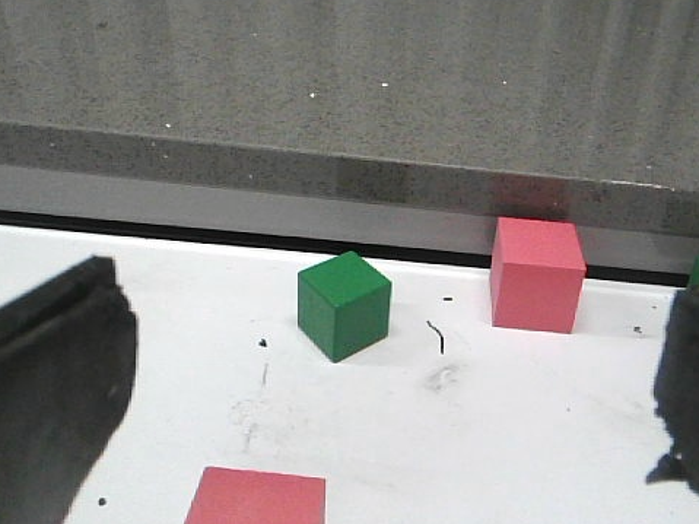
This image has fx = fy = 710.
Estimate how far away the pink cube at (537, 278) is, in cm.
53.2
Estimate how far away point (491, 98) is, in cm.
68.3
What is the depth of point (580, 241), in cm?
58.2
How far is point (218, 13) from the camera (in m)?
0.839
